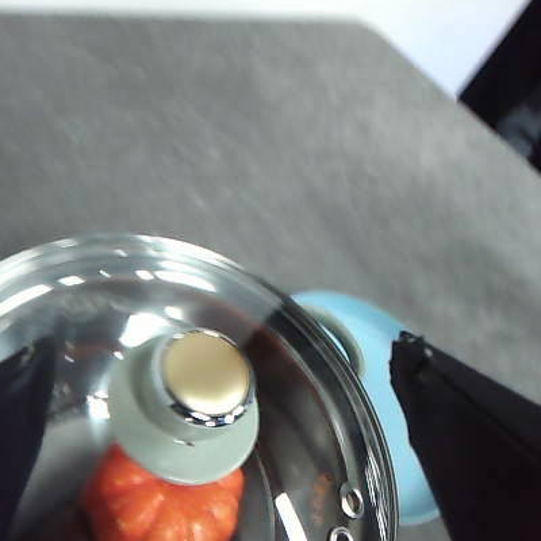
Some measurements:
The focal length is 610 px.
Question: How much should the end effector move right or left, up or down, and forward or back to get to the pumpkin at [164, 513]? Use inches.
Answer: left: 1.1 in; down: 5.8 in; forward: 4.1 in

